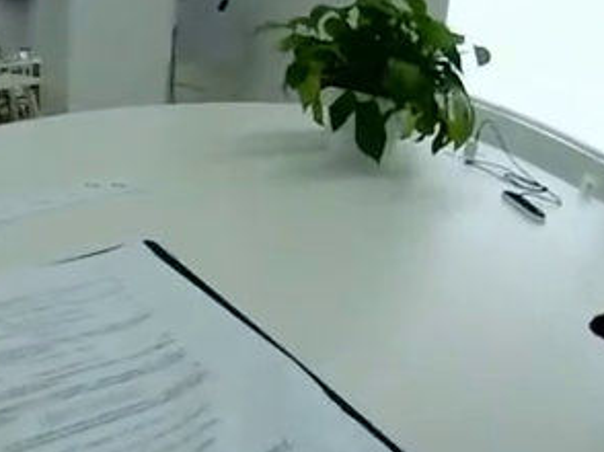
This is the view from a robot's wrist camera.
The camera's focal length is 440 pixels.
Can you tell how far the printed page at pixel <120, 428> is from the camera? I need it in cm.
I'd say 17.3 cm.
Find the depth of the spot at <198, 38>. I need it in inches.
It's 127.3 in away.
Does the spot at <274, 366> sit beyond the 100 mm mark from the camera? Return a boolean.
true
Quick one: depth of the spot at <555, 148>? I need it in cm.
Close to 189.4 cm.
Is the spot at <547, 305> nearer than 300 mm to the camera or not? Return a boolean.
false
